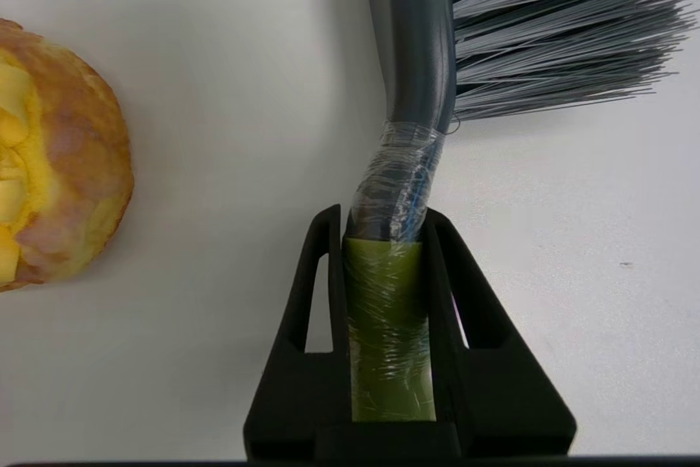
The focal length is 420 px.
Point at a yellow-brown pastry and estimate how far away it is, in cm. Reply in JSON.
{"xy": [14, 156], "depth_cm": 10.5}
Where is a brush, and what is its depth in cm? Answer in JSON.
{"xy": [389, 324], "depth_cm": 10.3}
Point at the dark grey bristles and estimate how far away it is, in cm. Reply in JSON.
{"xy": [552, 54], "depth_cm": 11.6}
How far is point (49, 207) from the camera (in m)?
0.11
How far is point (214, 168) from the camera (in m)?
0.14
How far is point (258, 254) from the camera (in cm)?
14.3
